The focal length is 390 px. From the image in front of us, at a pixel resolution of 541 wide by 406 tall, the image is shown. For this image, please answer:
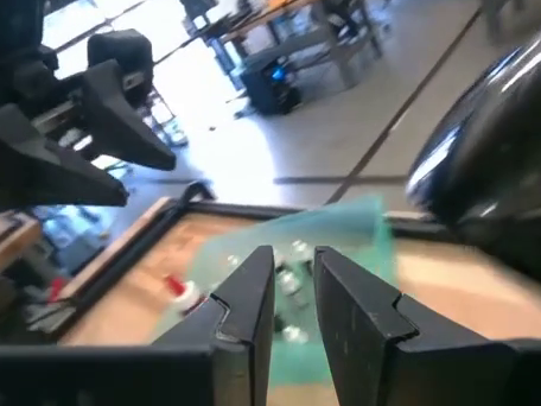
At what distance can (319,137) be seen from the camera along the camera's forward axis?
3008mm

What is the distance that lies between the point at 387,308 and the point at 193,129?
4799 mm

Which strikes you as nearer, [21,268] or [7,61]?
[7,61]

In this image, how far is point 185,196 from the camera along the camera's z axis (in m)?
0.823

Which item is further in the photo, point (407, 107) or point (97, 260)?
point (407, 107)

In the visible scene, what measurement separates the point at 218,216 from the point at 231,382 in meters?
0.703

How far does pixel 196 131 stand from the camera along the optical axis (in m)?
4.696

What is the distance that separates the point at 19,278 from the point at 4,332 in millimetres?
1120

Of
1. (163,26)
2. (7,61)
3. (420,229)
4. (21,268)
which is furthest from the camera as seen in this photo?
(163,26)

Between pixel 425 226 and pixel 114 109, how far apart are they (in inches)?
13.40

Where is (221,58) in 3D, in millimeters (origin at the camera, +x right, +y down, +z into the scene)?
(-546, -1596, 4261)

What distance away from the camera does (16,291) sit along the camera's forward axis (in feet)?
2.100

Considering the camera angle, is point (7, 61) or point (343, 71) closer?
point (7, 61)

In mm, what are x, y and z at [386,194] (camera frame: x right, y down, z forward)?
(602, -47, 2024)

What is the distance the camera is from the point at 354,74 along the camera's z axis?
365.3 centimetres

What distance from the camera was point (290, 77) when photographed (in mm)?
3800

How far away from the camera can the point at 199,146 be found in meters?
4.465

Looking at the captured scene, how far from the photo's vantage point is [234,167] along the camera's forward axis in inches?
135.00

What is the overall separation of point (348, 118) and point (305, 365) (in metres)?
2.818

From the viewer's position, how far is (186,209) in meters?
0.819

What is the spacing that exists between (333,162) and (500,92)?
2.504m

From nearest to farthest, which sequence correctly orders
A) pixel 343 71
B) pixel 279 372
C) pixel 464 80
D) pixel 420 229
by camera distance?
1. pixel 279 372
2. pixel 420 229
3. pixel 464 80
4. pixel 343 71

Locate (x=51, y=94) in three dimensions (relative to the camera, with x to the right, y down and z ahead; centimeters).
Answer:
(-12.8, -6.3, 22.2)
